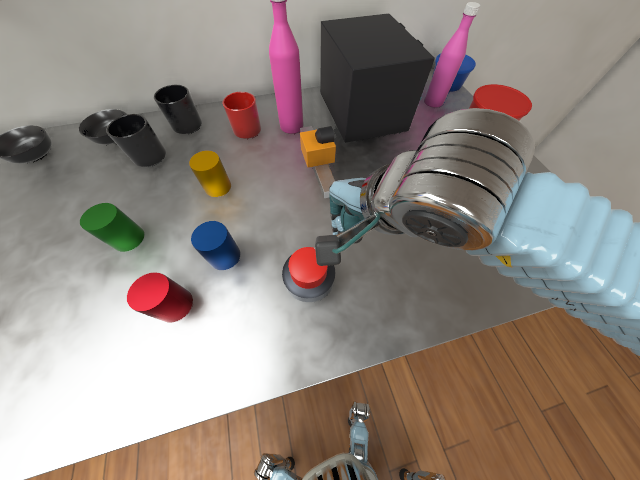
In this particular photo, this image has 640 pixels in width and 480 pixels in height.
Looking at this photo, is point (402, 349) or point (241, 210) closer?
point (402, 349)

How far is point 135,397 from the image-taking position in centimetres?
39.2

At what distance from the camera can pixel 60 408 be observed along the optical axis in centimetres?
38.5

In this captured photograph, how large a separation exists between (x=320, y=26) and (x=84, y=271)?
854mm

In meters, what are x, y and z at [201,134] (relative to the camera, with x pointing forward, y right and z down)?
(0.711, -0.346, -0.308)

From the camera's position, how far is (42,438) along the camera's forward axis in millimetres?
366

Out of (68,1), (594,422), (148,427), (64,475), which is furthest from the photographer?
(594,422)

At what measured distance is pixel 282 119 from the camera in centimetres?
67.8

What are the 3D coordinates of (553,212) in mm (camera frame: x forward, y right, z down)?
(143, 137, -16)

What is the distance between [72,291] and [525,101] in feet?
3.764

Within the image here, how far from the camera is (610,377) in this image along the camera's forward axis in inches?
48.16

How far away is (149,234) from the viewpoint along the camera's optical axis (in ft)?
1.782

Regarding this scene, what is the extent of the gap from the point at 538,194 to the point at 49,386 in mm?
682

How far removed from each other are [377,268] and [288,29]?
21.26 inches

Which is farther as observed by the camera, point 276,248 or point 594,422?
point 594,422

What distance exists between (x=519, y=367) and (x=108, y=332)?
168.4cm

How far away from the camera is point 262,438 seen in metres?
1.098

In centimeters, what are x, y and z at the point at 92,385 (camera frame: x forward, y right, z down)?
(40.0, -37.3, 23.9)

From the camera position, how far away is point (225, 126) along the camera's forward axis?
0.730 meters

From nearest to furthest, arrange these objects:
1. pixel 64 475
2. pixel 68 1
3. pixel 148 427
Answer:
1. pixel 148 427
2. pixel 68 1
3. pixel 64 475

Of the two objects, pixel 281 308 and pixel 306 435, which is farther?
pixel 306 435

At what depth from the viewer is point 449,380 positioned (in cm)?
121.4

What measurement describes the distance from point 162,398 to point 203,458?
3.286 feet
